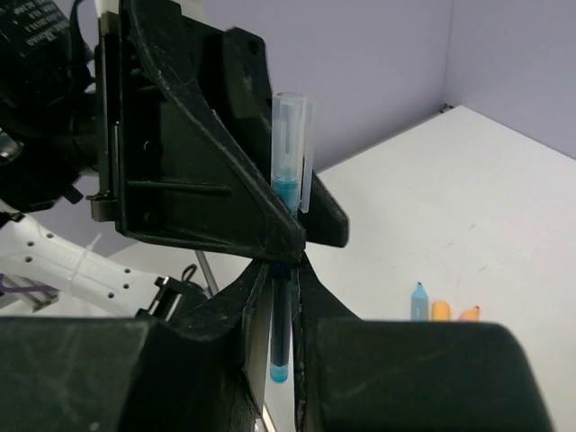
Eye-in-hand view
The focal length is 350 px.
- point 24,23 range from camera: 17.3 centimeters
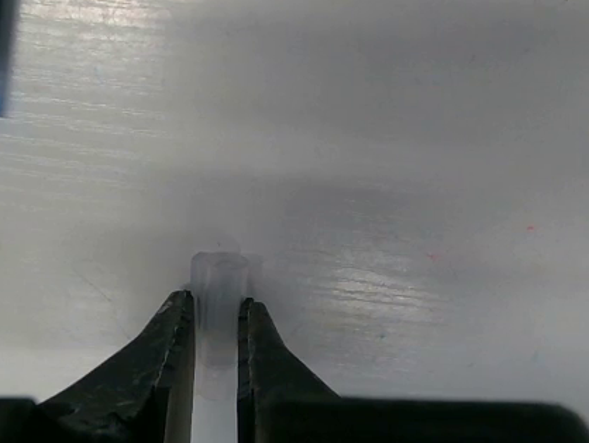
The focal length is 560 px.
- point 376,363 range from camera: 16.2 centimeters
